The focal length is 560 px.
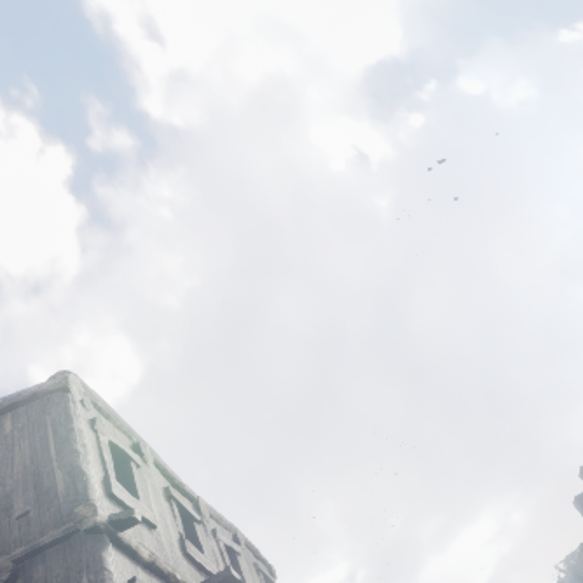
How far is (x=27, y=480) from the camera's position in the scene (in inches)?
289

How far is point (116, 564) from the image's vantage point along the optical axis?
21.6 feet

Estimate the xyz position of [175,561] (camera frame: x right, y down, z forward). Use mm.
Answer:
(-1713, 4206, 8615)

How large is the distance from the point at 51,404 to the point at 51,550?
231 cm

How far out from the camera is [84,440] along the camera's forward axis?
784 centimetres

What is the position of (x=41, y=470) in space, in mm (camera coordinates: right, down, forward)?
(-3122, 2356, 7504)

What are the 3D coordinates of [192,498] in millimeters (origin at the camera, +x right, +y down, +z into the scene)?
(-1928, 4334, 11556)

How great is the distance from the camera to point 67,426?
26.1ft

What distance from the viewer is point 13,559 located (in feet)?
21.5

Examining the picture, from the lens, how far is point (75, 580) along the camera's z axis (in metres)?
6.21

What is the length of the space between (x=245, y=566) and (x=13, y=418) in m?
6.60

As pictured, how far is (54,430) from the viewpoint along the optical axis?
7948 mm

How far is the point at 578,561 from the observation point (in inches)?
1605

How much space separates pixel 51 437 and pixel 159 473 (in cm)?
315

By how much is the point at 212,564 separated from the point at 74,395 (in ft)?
13.4

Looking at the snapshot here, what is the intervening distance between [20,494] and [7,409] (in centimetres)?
180

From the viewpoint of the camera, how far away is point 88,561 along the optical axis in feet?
20.7

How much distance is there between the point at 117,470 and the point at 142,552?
213 cm
